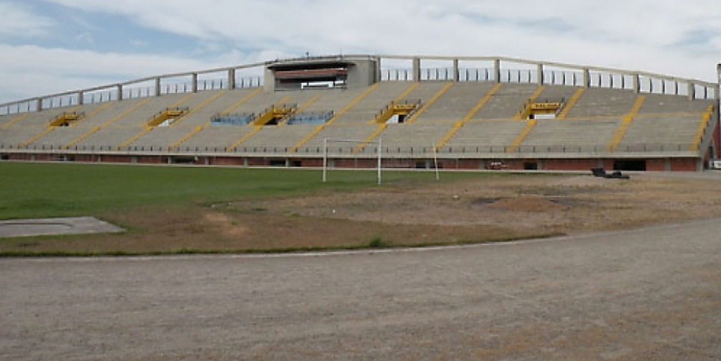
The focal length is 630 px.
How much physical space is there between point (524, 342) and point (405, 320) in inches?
51.5

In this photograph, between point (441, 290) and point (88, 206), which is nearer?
point (441, 290)

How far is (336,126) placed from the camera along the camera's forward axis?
240 ft

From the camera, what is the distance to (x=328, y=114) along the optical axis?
7731 cm

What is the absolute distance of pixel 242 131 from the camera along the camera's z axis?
77.9 m

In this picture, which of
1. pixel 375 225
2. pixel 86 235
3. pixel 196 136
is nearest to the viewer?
pixel 86 235

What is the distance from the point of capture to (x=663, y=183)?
34344 millimetres

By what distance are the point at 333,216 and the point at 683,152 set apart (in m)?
42.8

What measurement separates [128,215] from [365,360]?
14221mm

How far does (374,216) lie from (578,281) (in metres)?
10.0

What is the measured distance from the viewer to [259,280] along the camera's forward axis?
8984 mm

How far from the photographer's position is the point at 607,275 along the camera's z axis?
907 cm

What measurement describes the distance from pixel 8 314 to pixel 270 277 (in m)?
3.47

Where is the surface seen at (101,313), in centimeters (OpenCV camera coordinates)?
(-284, 146, 691)

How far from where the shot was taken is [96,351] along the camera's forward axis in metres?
5.52

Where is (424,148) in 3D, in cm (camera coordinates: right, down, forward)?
(646, -319, 6347)

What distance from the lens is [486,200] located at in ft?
78.3

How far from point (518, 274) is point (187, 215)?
11.4m

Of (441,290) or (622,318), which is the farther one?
(441,290)

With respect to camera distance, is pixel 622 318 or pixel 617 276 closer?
pixel 622 318

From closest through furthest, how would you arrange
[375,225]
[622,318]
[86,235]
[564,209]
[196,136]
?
1. [622,318]
2. [86,235]
3. [375,225]
4. [564,209]
5. [196,136]

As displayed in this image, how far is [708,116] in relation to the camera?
56.6 meters

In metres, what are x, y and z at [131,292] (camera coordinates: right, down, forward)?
(-2.94, 1.43, 8.09)
